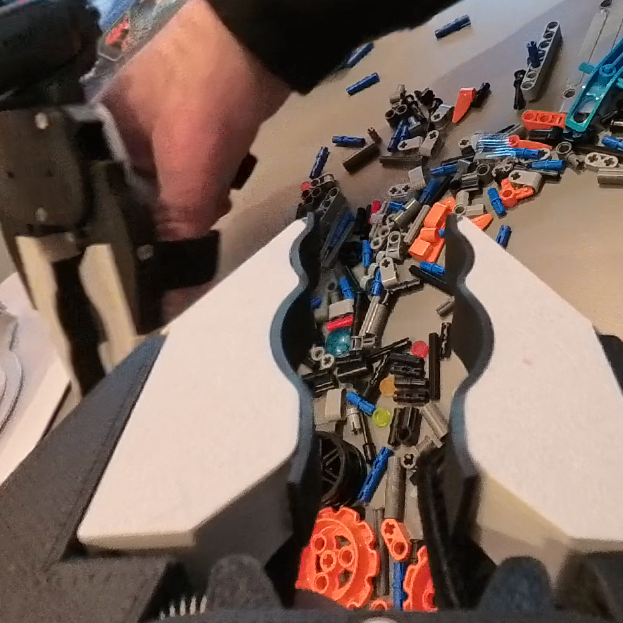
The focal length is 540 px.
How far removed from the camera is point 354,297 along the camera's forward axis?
0.913 ft

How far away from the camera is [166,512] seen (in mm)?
70

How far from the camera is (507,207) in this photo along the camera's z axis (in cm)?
25.4

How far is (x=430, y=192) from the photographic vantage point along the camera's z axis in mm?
280

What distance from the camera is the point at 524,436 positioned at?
0.072 metres

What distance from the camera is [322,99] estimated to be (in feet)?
1.248

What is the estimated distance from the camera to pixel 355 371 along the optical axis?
256 mm

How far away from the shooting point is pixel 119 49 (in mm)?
466
